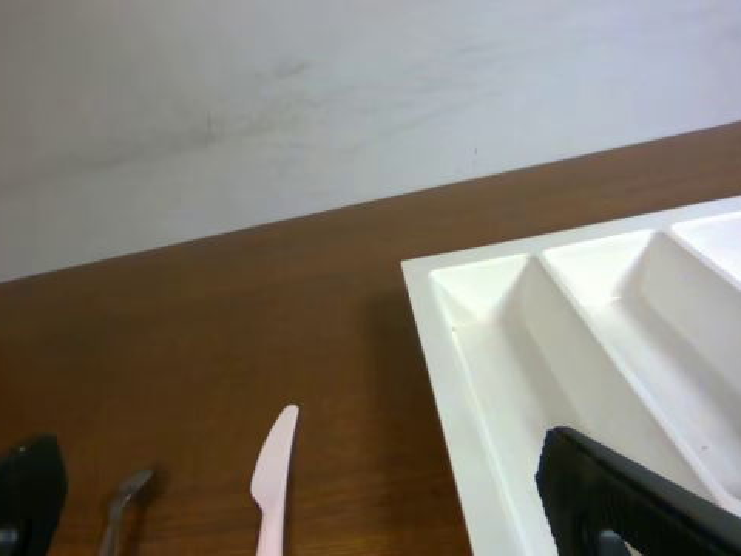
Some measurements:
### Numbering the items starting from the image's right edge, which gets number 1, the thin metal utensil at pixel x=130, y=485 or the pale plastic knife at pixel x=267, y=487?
the pale plastic knife

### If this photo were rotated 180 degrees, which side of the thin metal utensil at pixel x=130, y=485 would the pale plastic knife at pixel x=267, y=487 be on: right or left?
left

